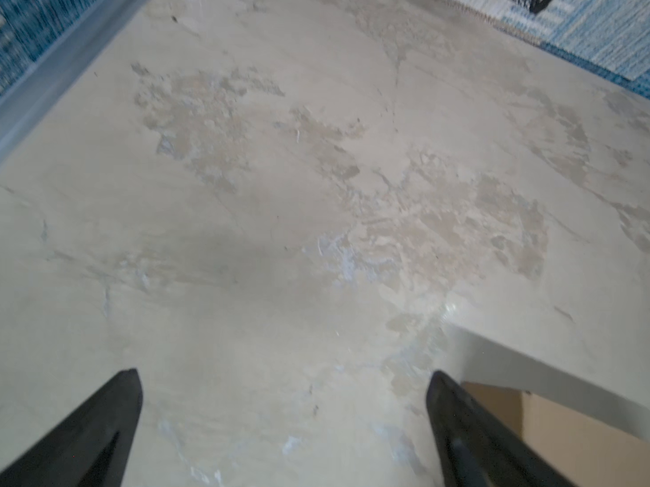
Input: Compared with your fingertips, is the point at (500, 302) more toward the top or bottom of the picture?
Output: Top
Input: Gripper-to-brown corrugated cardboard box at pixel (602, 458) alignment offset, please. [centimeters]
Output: Right 18.4 cm and down 10.3 cm
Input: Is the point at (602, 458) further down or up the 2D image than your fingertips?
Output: Down
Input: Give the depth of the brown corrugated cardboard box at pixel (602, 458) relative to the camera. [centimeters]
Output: 17.0 cm
